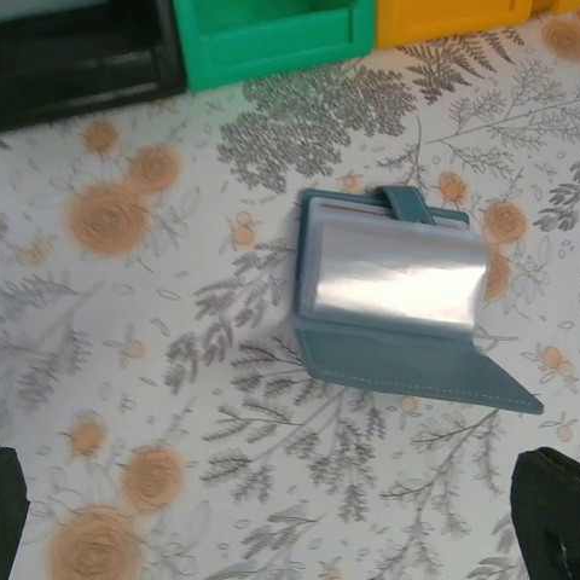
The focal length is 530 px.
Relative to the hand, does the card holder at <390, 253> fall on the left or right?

right

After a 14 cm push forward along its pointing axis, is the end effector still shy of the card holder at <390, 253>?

yes

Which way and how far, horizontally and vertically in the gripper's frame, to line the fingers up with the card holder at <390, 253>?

right by 6.6 cm, then down by 3.0 cm

